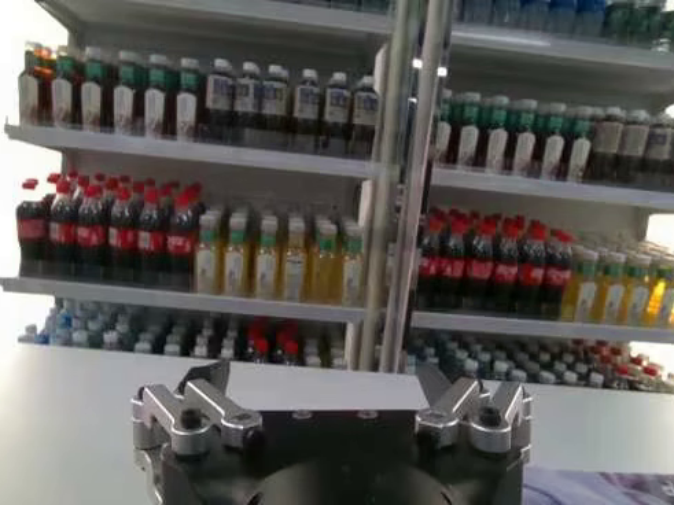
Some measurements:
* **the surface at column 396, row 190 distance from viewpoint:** 1101 mm.
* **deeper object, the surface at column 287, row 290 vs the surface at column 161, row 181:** The surface at column 161, row 181.
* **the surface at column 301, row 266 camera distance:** 1115 mm.
